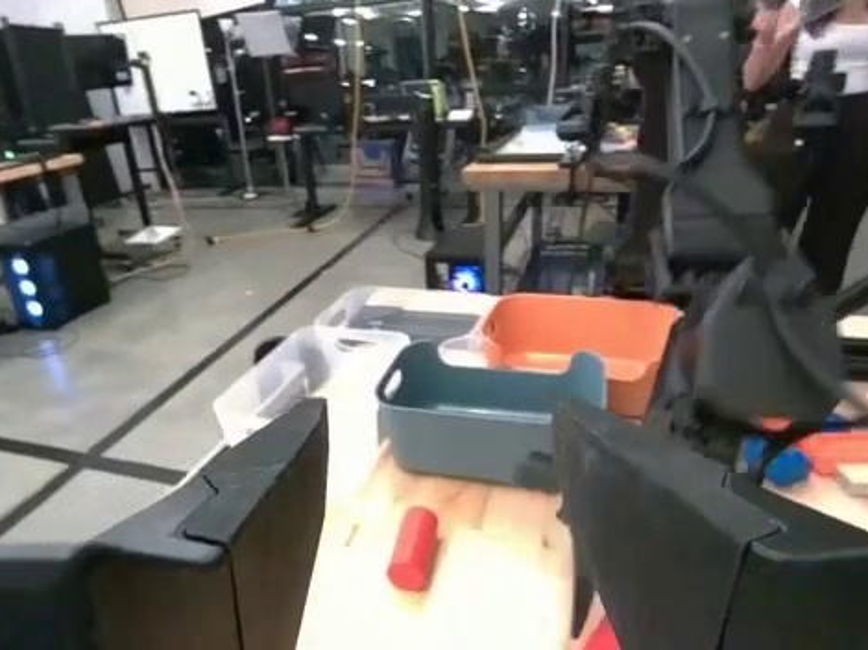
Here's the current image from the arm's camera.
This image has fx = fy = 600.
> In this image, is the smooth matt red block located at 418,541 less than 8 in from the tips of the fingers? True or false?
False.
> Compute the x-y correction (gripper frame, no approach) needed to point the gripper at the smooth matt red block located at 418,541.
Right by 0.6 in; down by 10.0 in.
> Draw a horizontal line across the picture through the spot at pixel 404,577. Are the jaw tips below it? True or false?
False.
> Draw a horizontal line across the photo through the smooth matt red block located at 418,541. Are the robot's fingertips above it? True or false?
True.
